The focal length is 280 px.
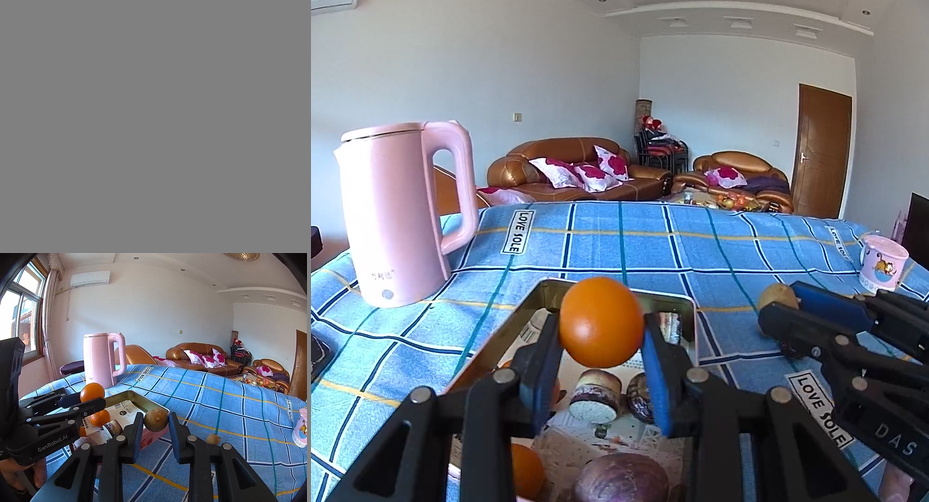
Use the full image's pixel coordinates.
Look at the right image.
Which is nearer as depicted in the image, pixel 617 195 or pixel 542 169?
pixel 542 169

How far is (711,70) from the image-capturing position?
349.1 centimetres

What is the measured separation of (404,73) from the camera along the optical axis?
1.303m

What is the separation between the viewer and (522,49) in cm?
215.7

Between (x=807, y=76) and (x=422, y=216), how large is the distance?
15.319 ft

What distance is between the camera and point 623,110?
3.867 meters

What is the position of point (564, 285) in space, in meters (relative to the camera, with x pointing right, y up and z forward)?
(-0.053, -0.033, 0.267)

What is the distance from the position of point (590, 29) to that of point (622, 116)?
1.423m

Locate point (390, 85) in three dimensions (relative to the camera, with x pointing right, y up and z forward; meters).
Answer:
(-1.623, 1.205, 1.249)

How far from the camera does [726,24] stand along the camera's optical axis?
278.1cm

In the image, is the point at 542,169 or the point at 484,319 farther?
the point at 542,169

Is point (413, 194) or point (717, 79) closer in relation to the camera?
point (413, 194)

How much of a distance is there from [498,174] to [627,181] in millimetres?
1370

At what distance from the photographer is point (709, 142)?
3903 mm

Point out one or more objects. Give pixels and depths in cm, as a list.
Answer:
- shiny metal tin [683,306]: 24.8 cm
- smooth pink plastic kettle [396,212]: 24.0 cm

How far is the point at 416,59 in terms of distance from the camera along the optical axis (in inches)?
52.64

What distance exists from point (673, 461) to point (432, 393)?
0.507ft

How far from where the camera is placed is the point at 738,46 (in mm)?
3153
